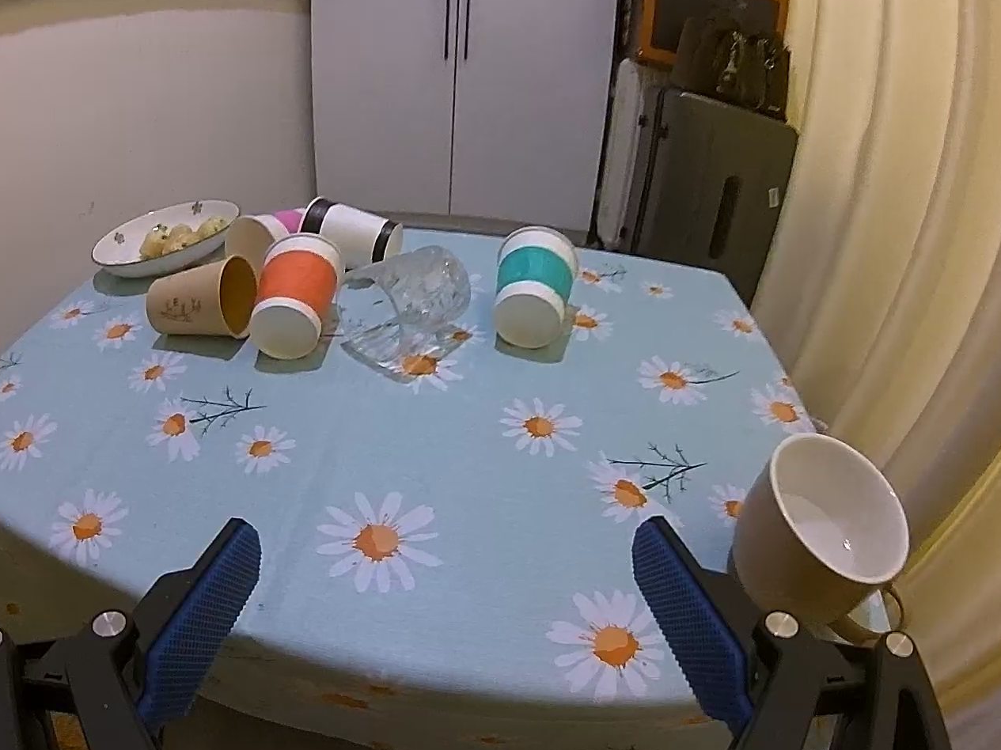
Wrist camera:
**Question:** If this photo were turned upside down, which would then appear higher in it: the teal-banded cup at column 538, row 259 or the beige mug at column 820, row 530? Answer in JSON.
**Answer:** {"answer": "the beige mug"}

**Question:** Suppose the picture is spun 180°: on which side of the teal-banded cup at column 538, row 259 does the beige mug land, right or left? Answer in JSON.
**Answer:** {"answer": "left"}

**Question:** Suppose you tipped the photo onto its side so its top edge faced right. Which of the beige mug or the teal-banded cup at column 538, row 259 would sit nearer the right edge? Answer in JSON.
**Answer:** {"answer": "the teal-banded cup"}

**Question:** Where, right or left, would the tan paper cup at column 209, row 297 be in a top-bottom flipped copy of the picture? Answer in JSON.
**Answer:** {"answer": "left"}

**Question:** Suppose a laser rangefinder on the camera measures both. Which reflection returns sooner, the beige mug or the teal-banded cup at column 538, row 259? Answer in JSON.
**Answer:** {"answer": "the beige mug"}

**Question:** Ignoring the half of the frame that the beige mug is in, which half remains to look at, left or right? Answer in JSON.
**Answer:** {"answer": "left"}

